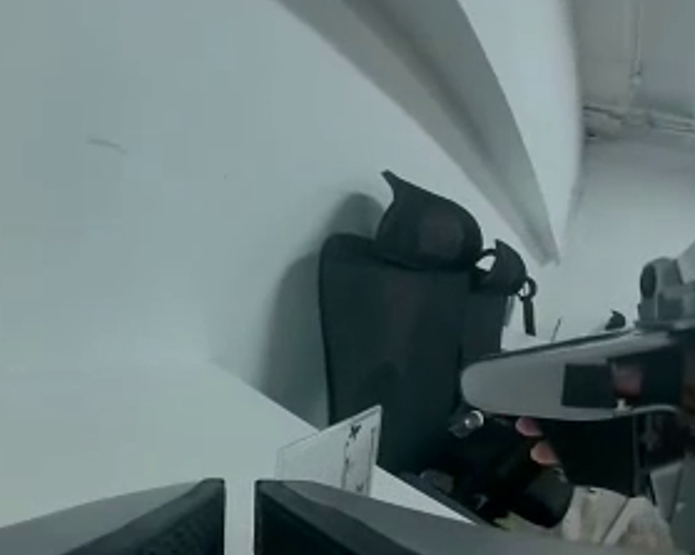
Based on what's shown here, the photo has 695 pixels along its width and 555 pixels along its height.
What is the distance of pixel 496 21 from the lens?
2.683 ft

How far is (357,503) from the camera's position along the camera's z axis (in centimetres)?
8.8

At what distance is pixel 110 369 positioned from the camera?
1.306ft

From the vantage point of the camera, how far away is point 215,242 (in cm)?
50.2

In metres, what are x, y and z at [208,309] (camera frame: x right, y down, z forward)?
(-0.199, 0.047, 0.515)

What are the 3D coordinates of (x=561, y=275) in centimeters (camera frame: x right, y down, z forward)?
(223.3, -3.9, 387.6)

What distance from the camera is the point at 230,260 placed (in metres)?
0.531

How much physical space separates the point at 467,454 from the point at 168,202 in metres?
1.133

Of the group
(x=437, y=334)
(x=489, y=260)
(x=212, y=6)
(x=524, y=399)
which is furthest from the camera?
(x=489, y=260)

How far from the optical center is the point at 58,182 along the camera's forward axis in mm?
306

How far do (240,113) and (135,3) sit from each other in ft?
0.646

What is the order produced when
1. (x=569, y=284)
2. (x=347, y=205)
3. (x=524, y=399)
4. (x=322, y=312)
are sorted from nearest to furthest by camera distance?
(x=524, y=399)
(x=322, y=312)
(x=347, y=205)
(x=569, y=284)

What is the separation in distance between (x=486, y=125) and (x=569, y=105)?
1736mm

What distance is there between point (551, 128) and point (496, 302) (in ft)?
3.273

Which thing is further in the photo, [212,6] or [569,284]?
[569,284]

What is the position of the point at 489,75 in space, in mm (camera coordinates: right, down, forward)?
(359, -481, 873)

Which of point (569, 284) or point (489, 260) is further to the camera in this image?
point (569, 284)

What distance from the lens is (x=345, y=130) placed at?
69.0 centimetres

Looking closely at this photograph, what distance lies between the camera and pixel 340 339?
2.116 ft

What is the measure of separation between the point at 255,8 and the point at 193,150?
0.764 feet

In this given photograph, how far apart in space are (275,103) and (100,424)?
49.3 cm

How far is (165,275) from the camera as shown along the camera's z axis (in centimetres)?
44.2

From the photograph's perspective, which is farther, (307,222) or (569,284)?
(569,284)
